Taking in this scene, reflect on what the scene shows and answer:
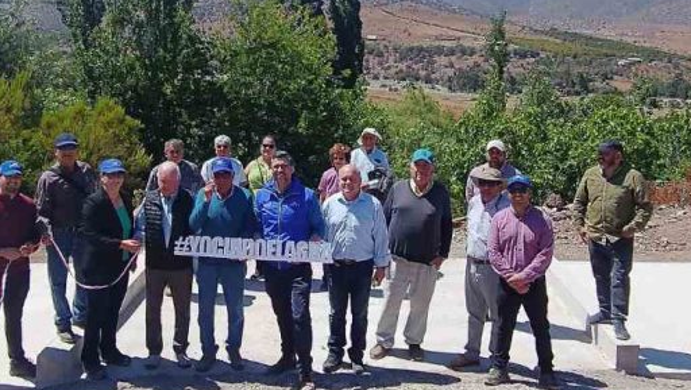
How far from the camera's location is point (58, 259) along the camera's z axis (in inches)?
282

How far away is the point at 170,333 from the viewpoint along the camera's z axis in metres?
7.72

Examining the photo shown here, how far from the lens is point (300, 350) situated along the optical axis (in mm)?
6485

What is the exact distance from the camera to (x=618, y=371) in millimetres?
7070

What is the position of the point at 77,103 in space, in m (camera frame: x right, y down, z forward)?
(-4.66, -1.59, 15.22)

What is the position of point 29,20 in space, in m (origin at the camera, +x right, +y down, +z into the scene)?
(-12.28, -6.76, 33.84)

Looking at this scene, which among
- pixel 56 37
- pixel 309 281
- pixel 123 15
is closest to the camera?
pixel 309 281

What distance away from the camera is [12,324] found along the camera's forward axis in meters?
6.44

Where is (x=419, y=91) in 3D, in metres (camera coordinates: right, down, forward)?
(2.70, -3.82, 32.65)

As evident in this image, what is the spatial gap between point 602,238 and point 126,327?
4137 mm

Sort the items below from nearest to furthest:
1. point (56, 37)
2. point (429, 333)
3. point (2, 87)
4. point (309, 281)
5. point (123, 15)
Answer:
point (309, 281), point (429, 333), point (2, 87), point (123, 15), point (56, 37)

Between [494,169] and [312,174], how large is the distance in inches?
507

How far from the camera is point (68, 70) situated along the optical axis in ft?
72.3

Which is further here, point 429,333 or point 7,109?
point 7,109

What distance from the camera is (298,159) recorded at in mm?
20225

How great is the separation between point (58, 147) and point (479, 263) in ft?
11.2

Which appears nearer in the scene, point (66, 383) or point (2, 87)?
point (66, 383)

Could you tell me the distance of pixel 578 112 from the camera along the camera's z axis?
23213 mm

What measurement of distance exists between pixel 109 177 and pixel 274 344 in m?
2.12

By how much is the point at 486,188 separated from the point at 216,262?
214cm

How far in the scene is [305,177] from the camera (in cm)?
1999

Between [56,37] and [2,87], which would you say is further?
[56,37]

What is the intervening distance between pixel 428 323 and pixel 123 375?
2943 mm
